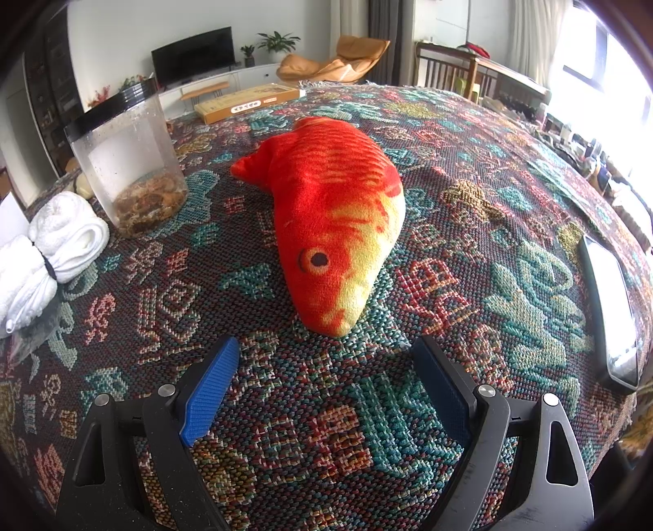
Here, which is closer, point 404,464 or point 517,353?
point 404,464

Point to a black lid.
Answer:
(112, 108)

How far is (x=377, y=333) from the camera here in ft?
0.401

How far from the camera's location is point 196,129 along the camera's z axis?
1.067 feet

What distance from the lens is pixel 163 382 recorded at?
10.5cm

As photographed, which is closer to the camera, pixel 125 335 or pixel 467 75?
pixel 125 335

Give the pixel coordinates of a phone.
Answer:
(612, 311)

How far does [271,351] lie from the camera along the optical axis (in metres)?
0.118

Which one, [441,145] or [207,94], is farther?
[207,94]

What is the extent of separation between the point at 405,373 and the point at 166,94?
9.632 ft

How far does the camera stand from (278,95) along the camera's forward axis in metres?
0.372

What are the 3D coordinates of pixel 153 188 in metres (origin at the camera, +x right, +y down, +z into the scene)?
(-0.134, -0.065, 0.160)

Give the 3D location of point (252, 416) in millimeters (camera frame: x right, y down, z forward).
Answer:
(-32, 66, 98)

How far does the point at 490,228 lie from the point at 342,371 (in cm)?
16.2

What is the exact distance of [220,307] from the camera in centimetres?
13.4

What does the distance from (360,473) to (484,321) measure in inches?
4.07

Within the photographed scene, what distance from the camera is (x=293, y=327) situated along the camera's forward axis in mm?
127

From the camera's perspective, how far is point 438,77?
5.054ft

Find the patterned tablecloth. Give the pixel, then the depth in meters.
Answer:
(469,213), 0.174 meters

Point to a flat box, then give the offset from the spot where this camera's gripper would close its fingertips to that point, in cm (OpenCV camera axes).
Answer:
(245, 102), offset (-13.5, -32.6, 22.1)

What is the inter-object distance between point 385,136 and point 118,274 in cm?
31.0
